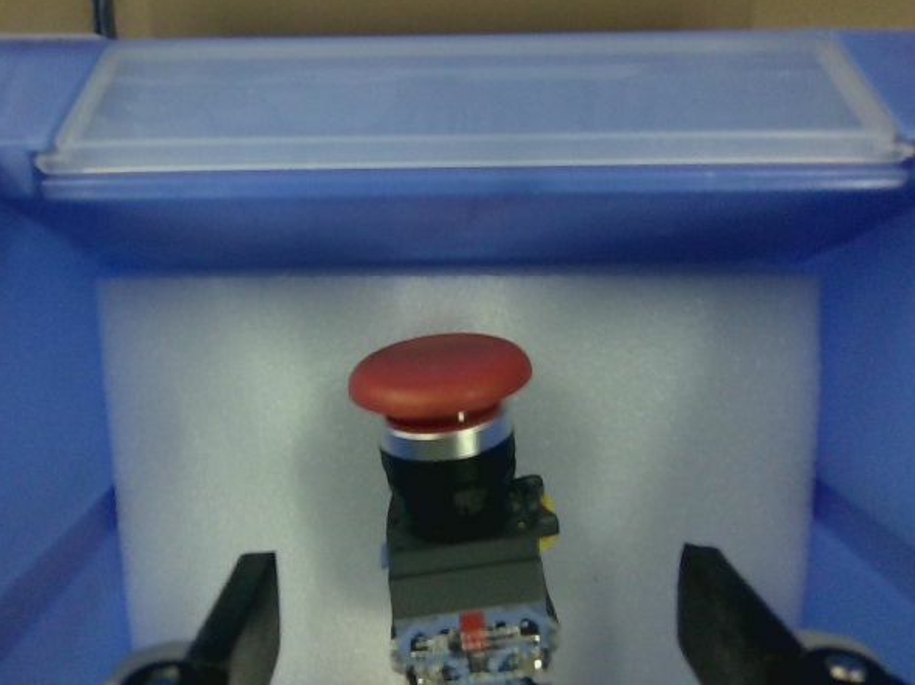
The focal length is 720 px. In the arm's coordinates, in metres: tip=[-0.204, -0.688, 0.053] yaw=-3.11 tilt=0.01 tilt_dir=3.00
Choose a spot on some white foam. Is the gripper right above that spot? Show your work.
White foam: pixel (664, 413)
Going straight down, the gripper lands at: (474, 572)
Error right in the image ≈ 0.049 m
Error up in the image ≈ 0.029 m
Image right, in the arm's axes = (cos(yaw), sin(yaw)) = (cos(-3.11), sin(-3.11)) = (-1.000, -0.032)
Image up, in the arm's axes = (-sin(yaw), cos(yaw)) = (0.032, -1.000)
Move = error right × image right + error up × image up = 0.049 × (-1.000, -0.032) + 0.029 × (0.032, -1.000) = (-0.048, -0.031) m
New position = tip + move = (-0.204, -0.688) + (-0.048, -0.031) = (-0.252, -0.719) m
Length of the move = √((-0.048)² + (-0.031)²) = 0.057 m
Lined up (within 0.02 m)? 0.057 ≥ 0.02, so no
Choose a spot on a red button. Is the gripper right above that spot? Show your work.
Red button: pixel (444, 378)
Going straight down, the gripper lands at: (474, 572)
Error right in the image ≈ -0.007 m
Error up in the image ≈ 0.045 m
Image right, in the arm's axes = (cos(yaw), sin(yaw)) = (cos(-3.11), sin(-3.11)) = (-1.000, -0.032)
Image up, in the arm's axes = (-sin(yaw), cos(yaw)) = (0.032, -1.000)
Move = error right × image right + error up × image up = -0.007 × (-1.000, -0.032) + 0.045 × (0.032, -1.000) = (0.008, -0.045) m
New position = tip + move = (-0.204, -0.688) + (0.008, -0.045) = (-0.196, -0.733) m
Length of the move = √(0.008² + (-0.045)²) = 0.046 m
Lined up (within 0.02 m)? 0.046 ≥ 0.02, so no
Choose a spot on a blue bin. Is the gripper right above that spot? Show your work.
Blue bin: pixel (48, 197)
Going straight down, the gripper lands at: (474, 572)
Error right in the image ≈ -0.079 m
Error up in the image ≈ 0.083 m
Image right, in the arm's axes = (cos(yaw), sin(yaw)) = (cos(-3.11), sin(-3.11)) = (-1.000, -0.032)
Image up, in the arm's axes = (-sin(yaw), cos(yaw)) = (0.032, -1.000)
Move = error right × image right + error up × image up = -0.079 × (-1.000, -0.032) + 0.083 × (0.032, -1.000) = (0.082, -0.080) m
New position = tip + move = (-0.204, -0.688) + (0.082, -0.080) = (-0.122, -0.768) m
Length of the move = √(0.082² + (-0.080)²) = 0.115 m
Lined up (within 0.02 m)? 0.115 ≥ 0.02, so no
